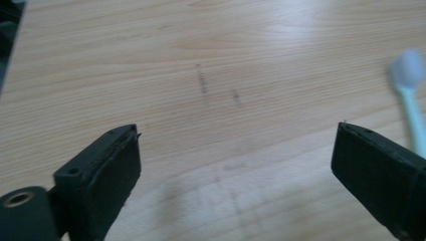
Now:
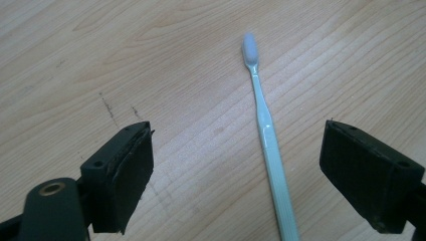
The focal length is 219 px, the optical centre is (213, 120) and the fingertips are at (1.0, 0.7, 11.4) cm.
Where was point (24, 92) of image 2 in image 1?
[113, 41]
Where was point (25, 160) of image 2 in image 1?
[78, 105]
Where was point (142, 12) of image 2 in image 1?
[268, 9]
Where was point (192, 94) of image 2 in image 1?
[316, 99]
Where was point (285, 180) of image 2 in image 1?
out of view
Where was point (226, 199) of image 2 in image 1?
out of view
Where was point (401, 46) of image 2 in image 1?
out of view
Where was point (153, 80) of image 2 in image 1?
[267, 71]
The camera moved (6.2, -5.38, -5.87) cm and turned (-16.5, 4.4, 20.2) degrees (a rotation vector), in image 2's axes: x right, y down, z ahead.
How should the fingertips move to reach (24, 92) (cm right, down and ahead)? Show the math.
Match in image 1: (113, 41)
Lens distortion: small
With the camera's turn undone = (113, 41) rotated by (16.5, -4.4, -20.2) degrees = (38, 8)
Parallax in y = 8 - 92 = -84 px
Pixels from centre = 8 - 120 = -112 px
Depth = (focal length * move down - pixels from centre * move ahead) / parallax = (219 * (-5.38) - (-112) * (-5.87)) / (-84) = (-1178.22 - 657.44) / (-84) = -1835.66 / (-84) = 21.9 cm
Right of the camera: about -19.1 cm
Down from the camera: about -2.8 cm
From the fingertips = (right, down, depth) - fingertips = (-19.1, -2.8, 21.9) - (1.0, 0.7, 11.4) = (-20.1, -3.5, 10.5) cm
Between the fingers? no
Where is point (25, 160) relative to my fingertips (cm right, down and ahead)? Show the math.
Match in image 1: (78, 105)
Lens distortion: small
With the camera's turn undone = (78, 105) rotated by (16.5, -4.4, -20.2) degrees = (41, 94)
Parallax in y = 94 - 160 = -66 px
Pixels from centre = 94 - 120 = -26 px
Depth = (focal length * move down - pixels from centre * move ahead) / parallax = (219 * (-5.38) - (-26) * (-5.87)) / (-66) = (-1178.22 - 152.62) / (-66) = -1330.84 / (-66) = 20.2 cm
Right of the camera: about -17.5 cm
Down from the camera: about 3.7 cm
From the fingertips = (right, down, depth) - fingertips = (-17.5, 3.7, 20.2) - (1.0, 0.7, 11.4) = (-18.5, 3.0, 8.8) cm
Between the fingers? no
